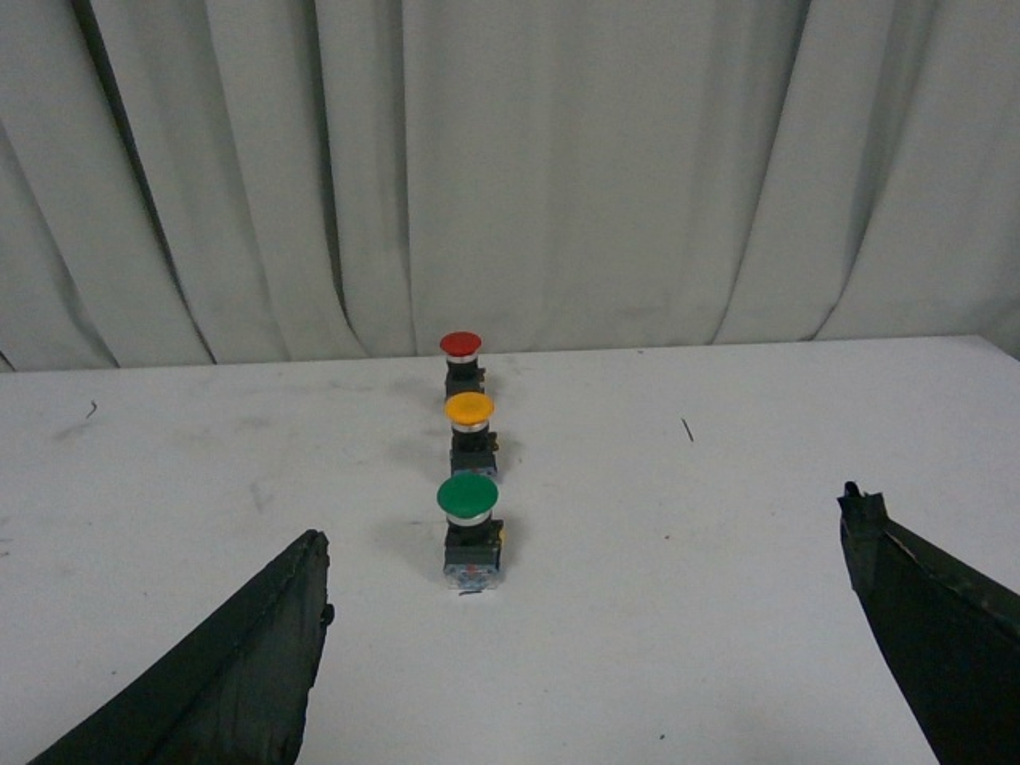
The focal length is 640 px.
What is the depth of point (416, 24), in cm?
50.8
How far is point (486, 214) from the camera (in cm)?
61.2
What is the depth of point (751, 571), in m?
0.435
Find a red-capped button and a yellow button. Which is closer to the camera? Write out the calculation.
Red-capped button: pixel (458, 343), depth ≈ 58.2 cm
Yellow button: pixel (469, 410), depth ≈ 48.3 cm
Depths: 48.3 < 58.2
Answer: yellow button
